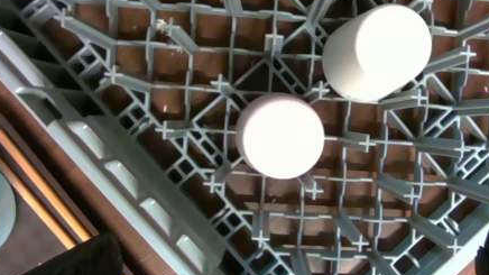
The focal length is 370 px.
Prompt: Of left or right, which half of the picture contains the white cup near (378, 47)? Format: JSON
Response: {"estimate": "right"}

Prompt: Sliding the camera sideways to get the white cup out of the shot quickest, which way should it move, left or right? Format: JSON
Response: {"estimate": "left"}

